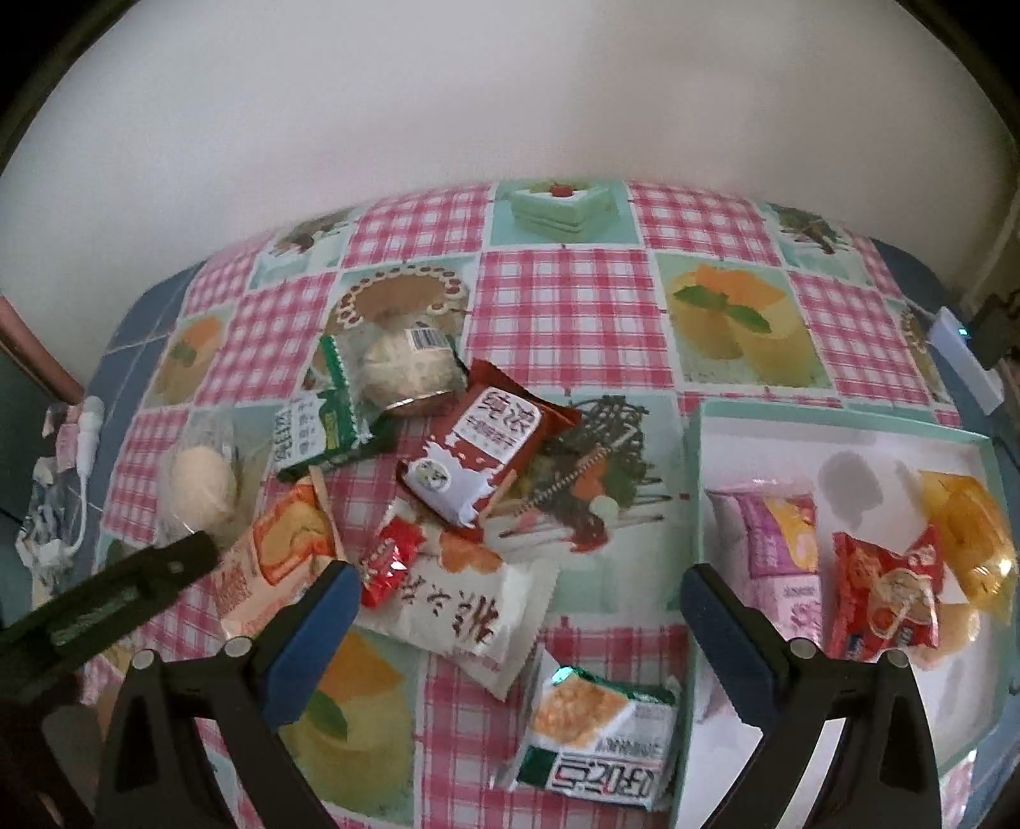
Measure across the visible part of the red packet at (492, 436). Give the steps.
True size ≈ 7.1 cm
Edge pixels: (436, 513), (526, 390)
Size in pixels = √((526 − 436)² + (513 − 390)²) = 152 px
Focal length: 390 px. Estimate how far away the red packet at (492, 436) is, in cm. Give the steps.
Distance from the camera = focal length × true size ÷ size in pixels = 390 × 7.1 ÷ 152 = 18.2 cm
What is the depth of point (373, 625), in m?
0.156
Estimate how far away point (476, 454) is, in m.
0.176
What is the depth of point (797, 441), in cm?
18.1
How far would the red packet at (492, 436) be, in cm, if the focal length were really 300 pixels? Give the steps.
Distance from the camera = focal length × true size ÷ size in pixels = 300 × 7.1 ÷ 152 = 14.0 cm
